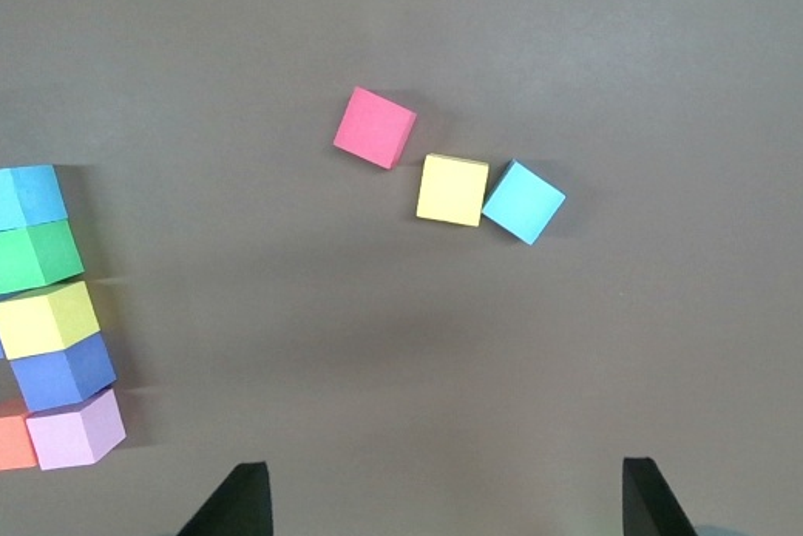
If the picture were flipped upside down, would the red-pink block near (376,127) be above the yellow block near (42,320)? no
If the yellow block near (42,320) drifted to the right in the image, would it gain clearance from the blue cube near (522,204)? no
If the camera were pointing due north, would the red-pink block near (376,127) be east or west of the yellow block near (42,320)? east
If the blue cube near (522,204) is towed to the right on screen, is it being pulled toward the green block near (36,257)? no
Suppose the green block near (36,257) stays put and the red-pink block near (376,127) is blown toward it. Would the red-pink block near (376,127) drift to the right in the photo? no
